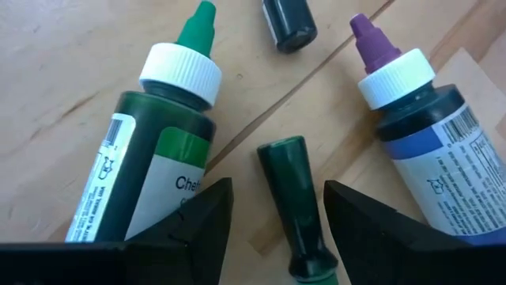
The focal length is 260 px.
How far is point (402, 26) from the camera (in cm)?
12.6
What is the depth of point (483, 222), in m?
0.090
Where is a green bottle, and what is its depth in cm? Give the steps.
Position in the image: (146, 173)
Opposite edges: (115, 112), (209, 150)
Size in the image = sqrt((209 - 115)^2 + (150 - 112)^2) = 101 px
True size: about 2.8 cm
Distance from the camera = focal length * true size / size in the image = 260 * 2.8 / 101 = 7.2 cm
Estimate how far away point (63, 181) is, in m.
0.094
